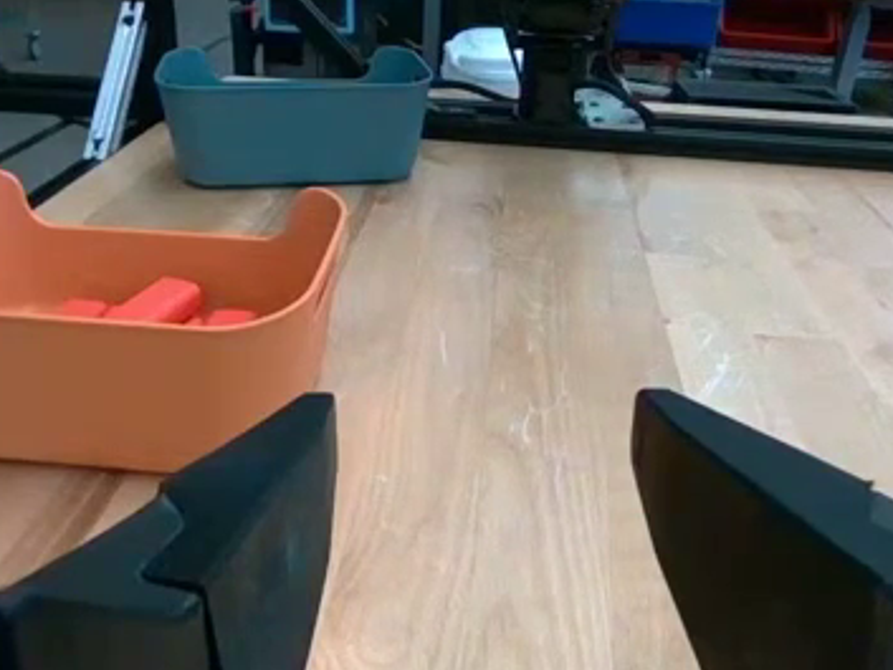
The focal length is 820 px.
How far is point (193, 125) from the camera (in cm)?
57.5
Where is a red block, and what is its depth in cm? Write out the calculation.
Position in the image: (168, 302)
Endpoints: (125, 300), (201, 300)
Span in pixels = 201 - 125 = 76 px
Real span ≈ 3.5 cm
Depth = focal length × real span / span in pixels = 820 × 3.5 / 76 = 37.8 cm
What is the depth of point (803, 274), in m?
0.51
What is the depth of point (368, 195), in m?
0.61
